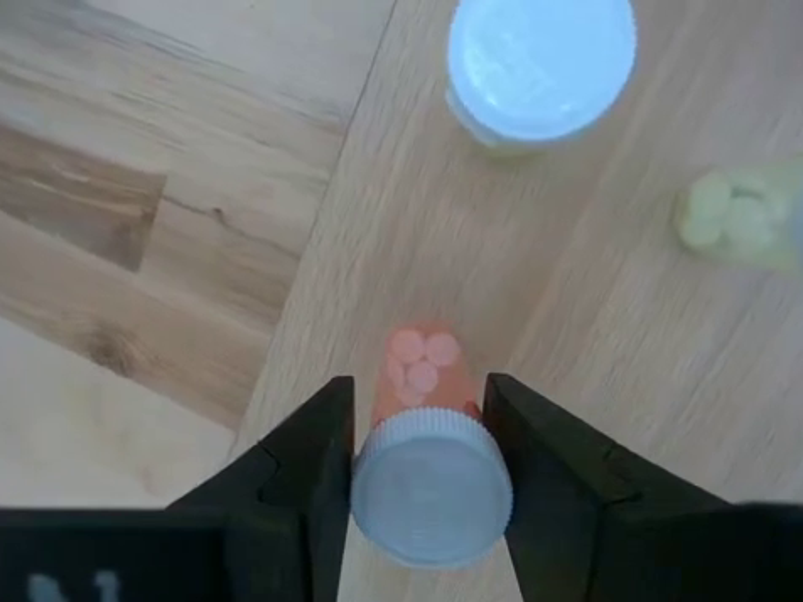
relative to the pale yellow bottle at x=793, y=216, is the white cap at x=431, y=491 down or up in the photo Down
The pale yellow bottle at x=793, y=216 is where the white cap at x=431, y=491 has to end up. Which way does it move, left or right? Right
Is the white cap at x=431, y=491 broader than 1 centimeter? Yes
